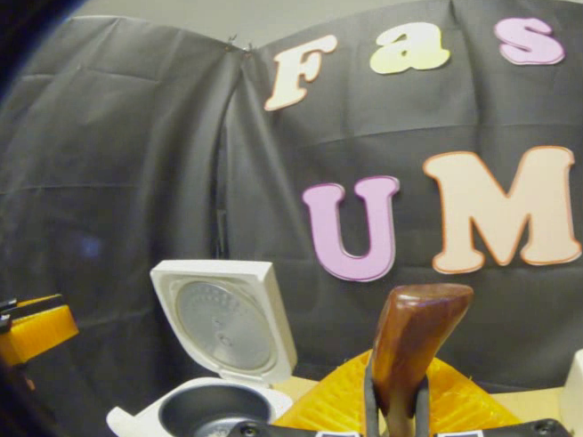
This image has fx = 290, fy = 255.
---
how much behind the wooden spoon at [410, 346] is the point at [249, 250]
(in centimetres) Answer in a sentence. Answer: It's 87.2 cm farther away.
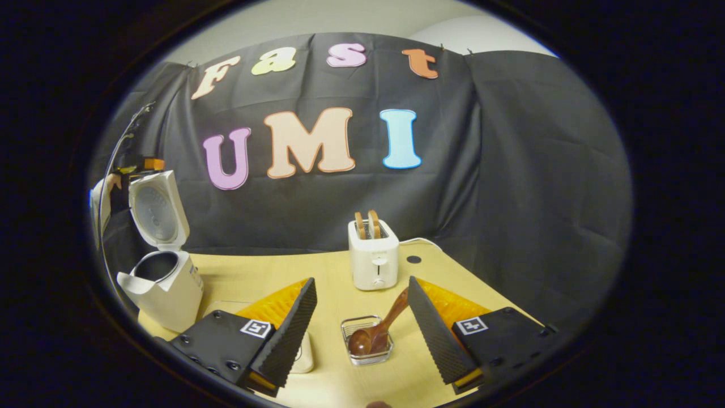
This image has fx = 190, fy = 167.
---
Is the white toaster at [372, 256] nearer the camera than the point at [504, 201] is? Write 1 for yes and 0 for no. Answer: 1
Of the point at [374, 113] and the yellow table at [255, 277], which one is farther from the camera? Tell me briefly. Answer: the point at [374, 113]
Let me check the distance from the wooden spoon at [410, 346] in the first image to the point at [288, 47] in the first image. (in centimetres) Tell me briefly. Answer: approx 119.4 cm
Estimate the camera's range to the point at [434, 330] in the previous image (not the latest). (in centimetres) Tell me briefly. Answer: Approximately 7.6 cm.
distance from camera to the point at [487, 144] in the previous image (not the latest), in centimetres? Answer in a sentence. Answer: It's about 55.9 cm away.
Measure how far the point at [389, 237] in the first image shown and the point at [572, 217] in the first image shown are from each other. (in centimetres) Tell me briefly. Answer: 46.6 cm
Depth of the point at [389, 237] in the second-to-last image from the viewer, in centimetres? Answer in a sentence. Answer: That's 67.6 cm.
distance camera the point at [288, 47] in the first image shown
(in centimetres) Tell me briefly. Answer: Approximately 95.5 cm.
